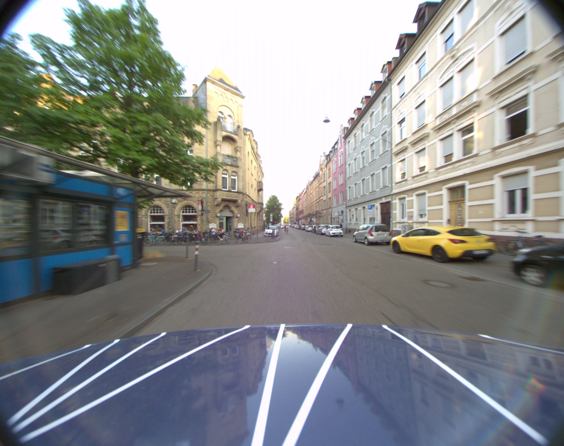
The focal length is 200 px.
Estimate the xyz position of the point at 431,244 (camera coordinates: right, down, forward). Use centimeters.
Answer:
(620, 79, 829)

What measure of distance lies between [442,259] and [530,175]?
18.4 feet

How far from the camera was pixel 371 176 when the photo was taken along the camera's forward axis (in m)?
23.6

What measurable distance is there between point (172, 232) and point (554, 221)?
23.9 meters

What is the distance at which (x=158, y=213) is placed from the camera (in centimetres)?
2109

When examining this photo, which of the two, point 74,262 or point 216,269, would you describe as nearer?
point 74,262

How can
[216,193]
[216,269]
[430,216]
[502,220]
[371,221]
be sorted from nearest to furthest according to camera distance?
[216,269], [502,220], [430,216], [216,193], [371,221]

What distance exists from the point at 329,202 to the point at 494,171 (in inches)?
1362

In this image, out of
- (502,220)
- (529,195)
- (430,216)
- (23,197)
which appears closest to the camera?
(23,197)

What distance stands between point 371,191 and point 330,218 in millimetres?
19721

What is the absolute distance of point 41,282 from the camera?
405 centimetres

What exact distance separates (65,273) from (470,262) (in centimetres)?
1307

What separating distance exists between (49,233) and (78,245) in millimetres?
754

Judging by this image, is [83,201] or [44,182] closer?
[44,182]

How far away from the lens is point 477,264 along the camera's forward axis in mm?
7797

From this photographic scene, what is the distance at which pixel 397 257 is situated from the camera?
9993 mm

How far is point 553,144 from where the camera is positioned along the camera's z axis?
7.73 metres

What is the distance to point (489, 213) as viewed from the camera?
10232 mm

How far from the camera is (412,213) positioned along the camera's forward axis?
635 inches

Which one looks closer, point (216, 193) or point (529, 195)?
point (529, 195)

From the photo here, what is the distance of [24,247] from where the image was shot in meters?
3.95

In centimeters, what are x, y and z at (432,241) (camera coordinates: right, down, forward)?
(621, 69, 821)

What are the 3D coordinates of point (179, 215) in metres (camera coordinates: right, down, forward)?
(-10.98, -0.98, 20.97)
